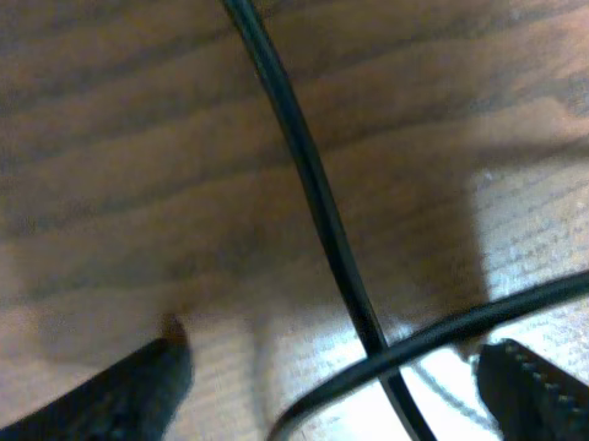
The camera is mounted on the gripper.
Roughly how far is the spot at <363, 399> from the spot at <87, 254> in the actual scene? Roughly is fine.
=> 7 cm.
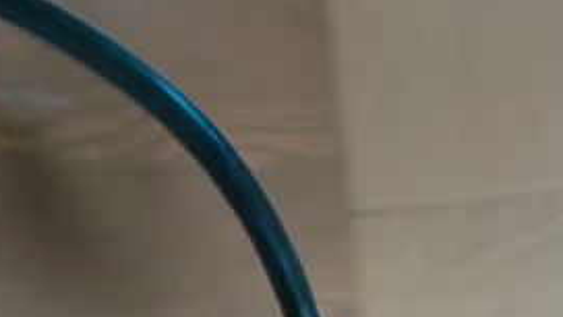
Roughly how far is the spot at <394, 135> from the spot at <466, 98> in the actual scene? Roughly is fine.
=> 11 cm.
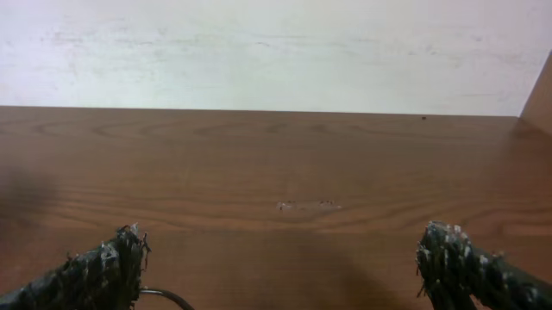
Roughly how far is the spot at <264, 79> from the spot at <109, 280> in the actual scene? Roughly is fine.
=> 54 cm.
